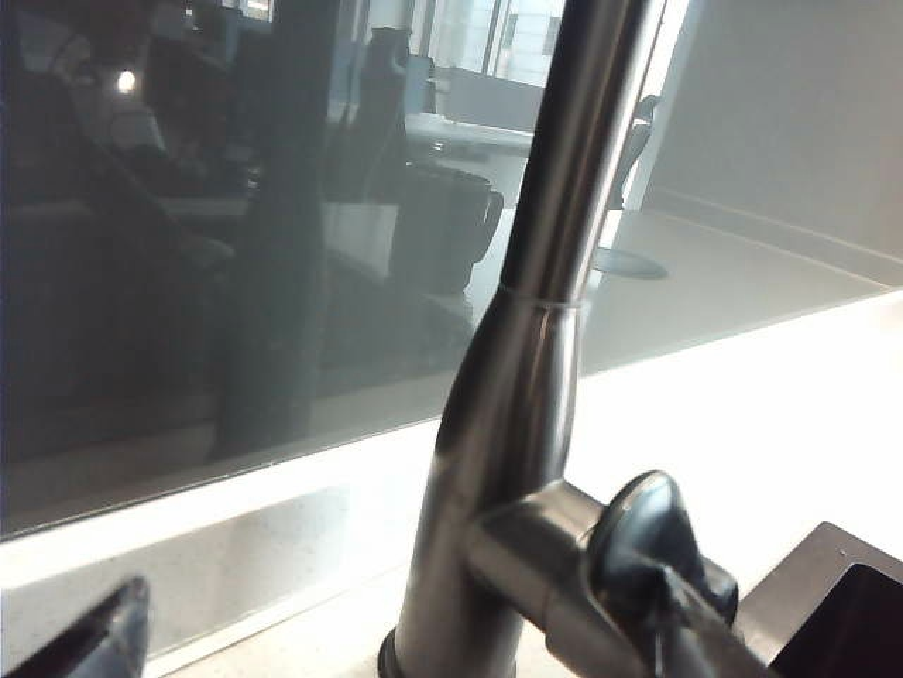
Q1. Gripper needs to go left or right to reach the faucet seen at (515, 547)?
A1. Right

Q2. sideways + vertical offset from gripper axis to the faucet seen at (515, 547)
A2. 0.023m to the right and 0.053m down

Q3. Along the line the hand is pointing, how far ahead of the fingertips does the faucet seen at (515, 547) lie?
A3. 0.060m

